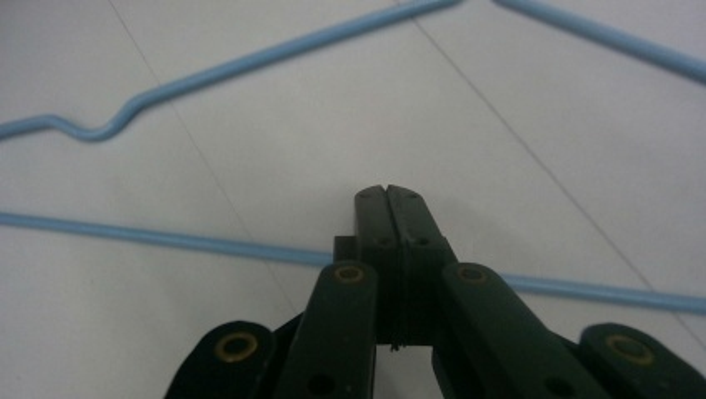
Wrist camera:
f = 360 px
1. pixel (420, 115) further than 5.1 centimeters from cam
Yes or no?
Yes.
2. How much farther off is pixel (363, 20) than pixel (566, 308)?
2.5 centimeters.
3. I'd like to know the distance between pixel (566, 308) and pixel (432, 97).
7.9 centimeters.
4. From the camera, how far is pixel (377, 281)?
6.8 centimeters.
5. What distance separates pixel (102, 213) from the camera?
13.1 centimeters.
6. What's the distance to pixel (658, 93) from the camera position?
11.6 centimeters.
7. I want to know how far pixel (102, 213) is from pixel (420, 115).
12.0 centimeters.
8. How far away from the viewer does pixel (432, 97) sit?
12.5 centimeters.
